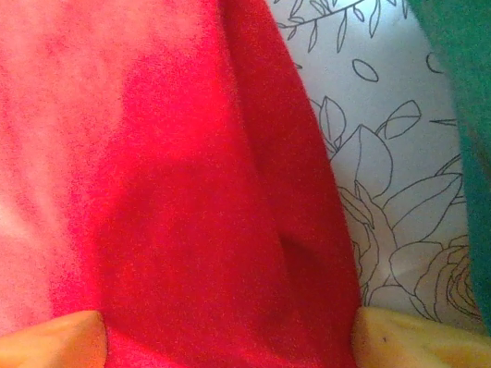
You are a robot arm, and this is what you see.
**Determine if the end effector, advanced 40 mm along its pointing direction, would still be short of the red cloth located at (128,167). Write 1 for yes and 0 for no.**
0

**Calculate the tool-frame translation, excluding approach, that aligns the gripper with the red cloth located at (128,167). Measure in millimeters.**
Just 27 mm to the left and 35 mm up.

